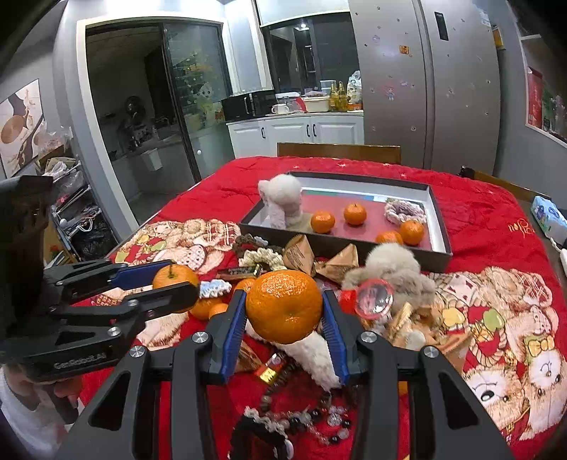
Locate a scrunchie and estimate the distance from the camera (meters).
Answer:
[404, 211], 0.338 meters

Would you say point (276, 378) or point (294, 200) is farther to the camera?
point (294, 200)

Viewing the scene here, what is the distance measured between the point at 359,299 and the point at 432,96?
1.283 meters

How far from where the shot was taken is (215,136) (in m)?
1.998

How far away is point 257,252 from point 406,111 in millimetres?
1225

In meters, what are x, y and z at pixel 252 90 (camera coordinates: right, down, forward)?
(-0.323, -1.615, 1.932)

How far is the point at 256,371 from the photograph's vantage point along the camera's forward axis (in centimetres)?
18.3

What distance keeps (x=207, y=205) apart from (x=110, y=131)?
11.920ft

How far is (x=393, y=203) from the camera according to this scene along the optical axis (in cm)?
33.7

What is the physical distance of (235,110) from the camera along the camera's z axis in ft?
5.840

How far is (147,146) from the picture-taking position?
2625 mm

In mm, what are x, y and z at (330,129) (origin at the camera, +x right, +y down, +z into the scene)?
(387, -905, 1581)

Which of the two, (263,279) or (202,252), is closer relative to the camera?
(263,279)

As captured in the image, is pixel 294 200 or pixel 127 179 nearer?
pixel 294 200

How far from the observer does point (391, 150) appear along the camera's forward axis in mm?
659

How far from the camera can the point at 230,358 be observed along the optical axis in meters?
0.074

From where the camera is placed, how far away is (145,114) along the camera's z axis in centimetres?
267.7

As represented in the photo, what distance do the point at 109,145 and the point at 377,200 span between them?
3.969 m

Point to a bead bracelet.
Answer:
(301,421)

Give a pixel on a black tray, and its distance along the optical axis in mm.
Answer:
(441, 231), 266 mm
